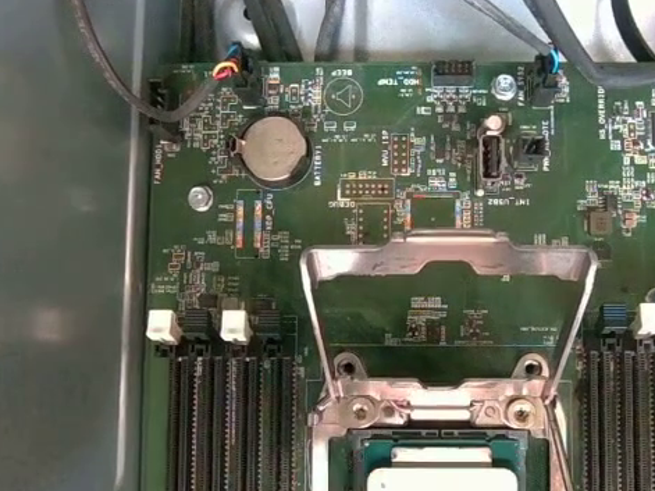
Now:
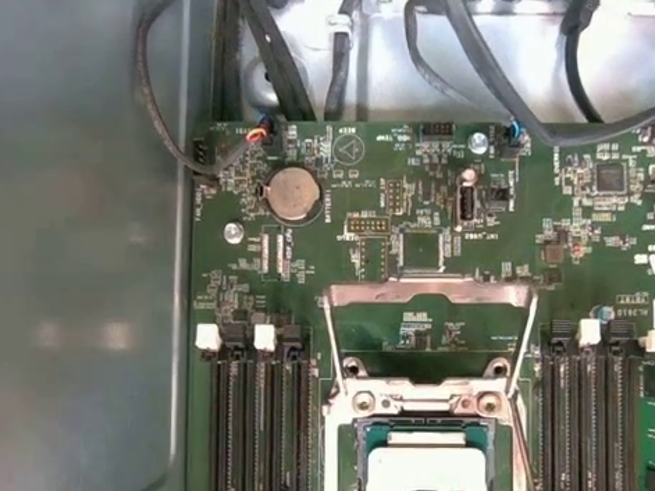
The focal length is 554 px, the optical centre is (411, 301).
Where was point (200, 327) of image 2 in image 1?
[153, 313]
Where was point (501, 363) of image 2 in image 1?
[534, 361]
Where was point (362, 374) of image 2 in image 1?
[359, 374]
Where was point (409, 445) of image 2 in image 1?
[419, 465]
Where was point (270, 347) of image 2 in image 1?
[241, 338]
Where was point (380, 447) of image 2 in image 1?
[382, 466]
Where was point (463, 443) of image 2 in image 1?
[488, 461]
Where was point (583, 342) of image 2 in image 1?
[642, 333]
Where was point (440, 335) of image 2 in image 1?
[457, 326]
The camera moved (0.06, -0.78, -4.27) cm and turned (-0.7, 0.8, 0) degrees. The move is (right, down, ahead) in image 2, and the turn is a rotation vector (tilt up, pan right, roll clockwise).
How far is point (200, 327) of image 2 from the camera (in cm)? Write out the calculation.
In image 1: (153, 313)
Lens distortion: small
Without the rotation = (153, 313) rotated by (0.7, -0.8, 0) degrees = (144, 306)
Parallax in x = 144 − 200 = -56 px
Pixels from centre = 144 − 411 = -267 px
Depth = (focal length × move right − pixels from centre × move ahead) / parallax = (554 × 0.06 − (-267) × (-4.27)) / (-56) = (33.24 − 1140.09) / (-56) = -1106.85 / (-56) = 19.8 cm
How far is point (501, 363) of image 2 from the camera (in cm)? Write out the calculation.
In image 1: (534, 361)
Lens distortion: small
Without the rotation = (534, 361) rotated by (0.7, -0.8, 0) degrees = (526, 354)
Parallax in x = 526 − 501 = 25 px
Pixels from centre = 526 − 411 = 115 px
Depth = (focal length × move right − pixels from centre × move ahead) / parallax = (554 × 0.06 − 115 × (-4.27)) / 25 = (33.24 − (-491.05)) / 25 = 524.29 / 25 = 21.0 cm
